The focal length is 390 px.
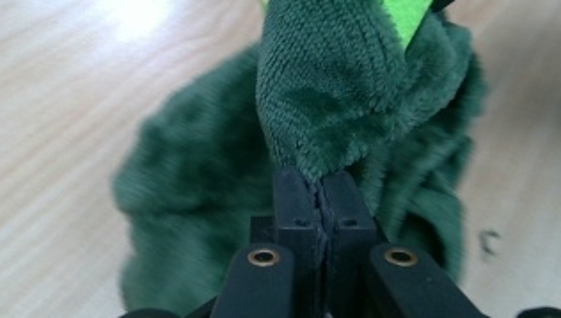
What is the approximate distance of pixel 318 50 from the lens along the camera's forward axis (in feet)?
0.32

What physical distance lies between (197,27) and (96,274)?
161 mm

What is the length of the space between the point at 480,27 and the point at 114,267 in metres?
0.27

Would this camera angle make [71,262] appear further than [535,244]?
No

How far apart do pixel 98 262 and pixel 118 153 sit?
57mm

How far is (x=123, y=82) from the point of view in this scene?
22.0cm

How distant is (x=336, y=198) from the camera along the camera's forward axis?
8.7 cm

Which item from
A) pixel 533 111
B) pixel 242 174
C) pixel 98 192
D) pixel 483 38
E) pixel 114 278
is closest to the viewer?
pixel 242 174

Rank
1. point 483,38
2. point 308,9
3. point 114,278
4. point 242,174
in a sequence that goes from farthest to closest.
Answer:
point 483,38
point 114,278
point 242,174
point 308,9

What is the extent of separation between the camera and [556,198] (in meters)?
0.20

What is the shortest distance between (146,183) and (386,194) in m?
0.08

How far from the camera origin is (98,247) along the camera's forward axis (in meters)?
0.17

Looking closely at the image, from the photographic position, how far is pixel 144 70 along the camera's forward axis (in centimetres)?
22.6

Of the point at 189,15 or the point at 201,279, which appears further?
the point at 189,15

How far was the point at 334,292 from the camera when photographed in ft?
0.26

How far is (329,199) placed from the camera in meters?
0.09

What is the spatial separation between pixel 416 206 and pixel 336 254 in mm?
66

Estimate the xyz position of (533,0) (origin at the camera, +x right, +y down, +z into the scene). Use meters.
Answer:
(0.183, -0.114, 0.288)

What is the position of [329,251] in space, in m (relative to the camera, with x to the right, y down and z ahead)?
(0.010, 0.019, 0.081)

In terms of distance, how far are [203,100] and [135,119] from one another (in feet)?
0.34

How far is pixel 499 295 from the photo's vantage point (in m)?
0.17

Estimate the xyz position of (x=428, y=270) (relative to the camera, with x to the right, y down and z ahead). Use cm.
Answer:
(2.6, 1.9, 6.7)

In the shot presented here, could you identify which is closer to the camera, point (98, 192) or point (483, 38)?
point (98, 192)
